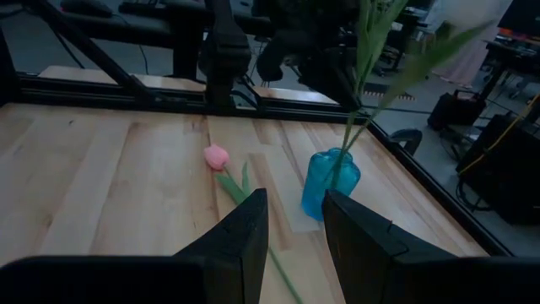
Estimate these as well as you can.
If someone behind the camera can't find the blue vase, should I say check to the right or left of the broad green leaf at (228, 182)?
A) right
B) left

A)

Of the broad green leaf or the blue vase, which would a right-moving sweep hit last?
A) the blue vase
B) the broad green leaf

A)

